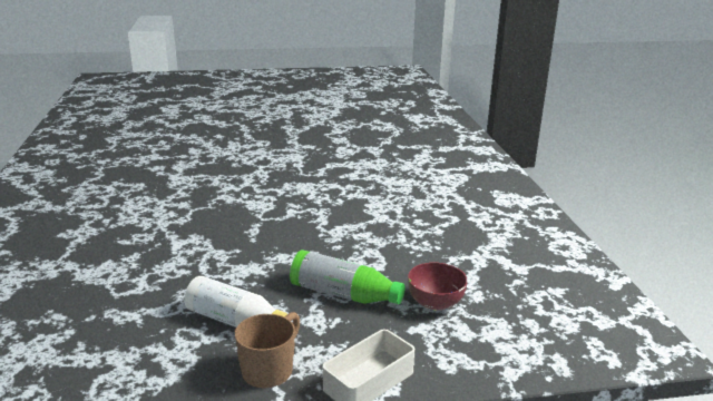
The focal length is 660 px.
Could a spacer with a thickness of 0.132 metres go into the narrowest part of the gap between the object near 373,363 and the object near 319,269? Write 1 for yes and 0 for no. 0
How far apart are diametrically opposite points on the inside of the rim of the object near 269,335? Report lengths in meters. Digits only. 0.068
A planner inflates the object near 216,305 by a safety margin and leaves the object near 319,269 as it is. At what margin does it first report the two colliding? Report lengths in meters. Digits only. 0.076
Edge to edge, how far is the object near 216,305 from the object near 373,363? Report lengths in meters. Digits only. 0.102
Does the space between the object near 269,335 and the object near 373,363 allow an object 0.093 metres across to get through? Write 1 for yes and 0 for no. 0
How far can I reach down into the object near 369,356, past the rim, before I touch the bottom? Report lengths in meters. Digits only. 0.034
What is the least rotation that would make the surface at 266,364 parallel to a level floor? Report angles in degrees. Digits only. 86
